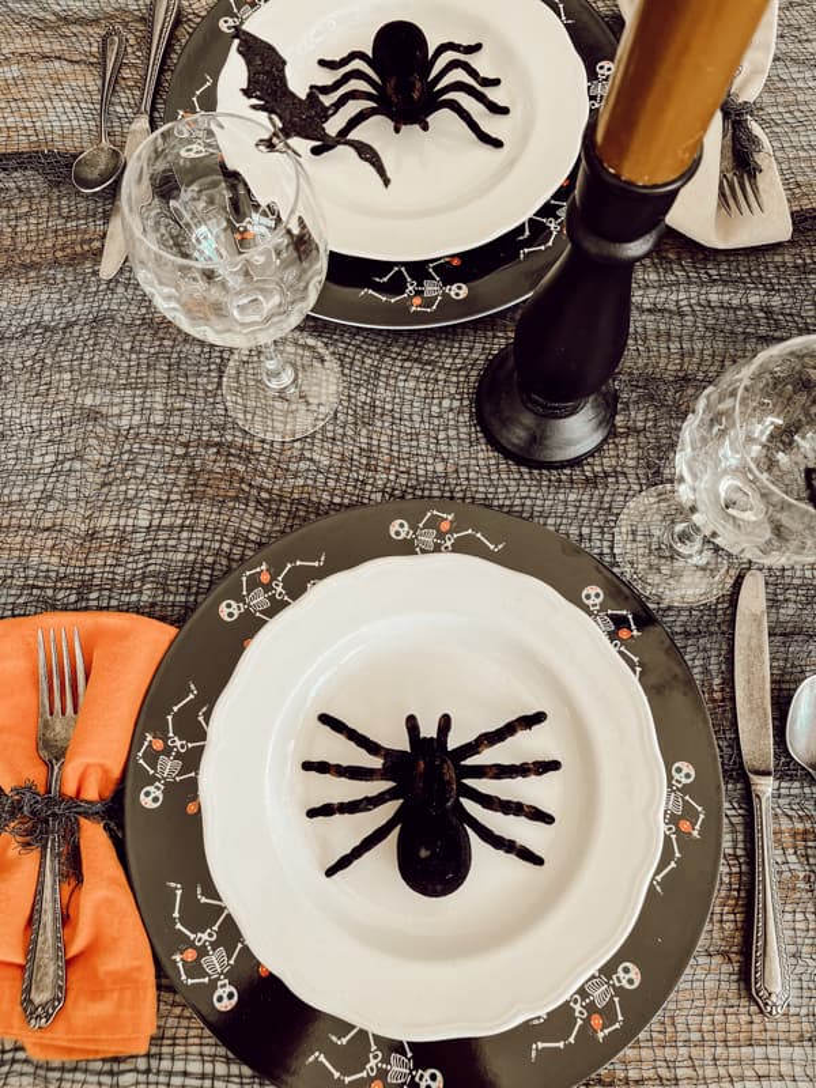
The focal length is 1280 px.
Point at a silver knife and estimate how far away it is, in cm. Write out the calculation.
Pixel: (759, 790)
Edges: (751, 570), (771, 1015)
Apparent size = √((771 − 751)² + (1015 − 570)²) = 445 px
Real size ≈ 22.8 cm
Distance = focal length × real size ÷ apparent size = 1280 × 22.8 ÷ 445 = 65.6 cm
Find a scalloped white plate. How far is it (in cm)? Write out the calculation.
Pixel: (482, 686)
Edges: (412, 559), (449, 1037)
Apparent size = √((449 − 412)² + (1037 − 559)²) = 479 px
Real size ≈ 23.0 cm
Distance = focal length × real size ÷ apparent size = 1280 × 23.0 ÷ 479 = 61.5 cm
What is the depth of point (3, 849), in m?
0.634
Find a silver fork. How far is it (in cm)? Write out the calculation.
Pixel: (48, 875)
Edges: (42, 1027), (61, 630)
Apparent size = √((61 − 42)² + (1027 − 630)²) = 397 px
Real size ≈ 19.3 cm
Distance = focal length × real size ÷ apparent size = 1280 × 19.3 ÷ 397 = 62.2 cm
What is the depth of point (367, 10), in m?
0.797
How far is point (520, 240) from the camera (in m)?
0.741
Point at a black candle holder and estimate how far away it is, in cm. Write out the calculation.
Pixel: (574, 323)
Edges: (522, 464), (629, 181)
Apparent size = √((629 − 522)² + (464 − 181)²) = 303 px
Real size ≈ 15.1 cm
Distance = focal length × real size ÷ apparent size = 1280 × 15.1 ÷ 303 = 63.8 cm
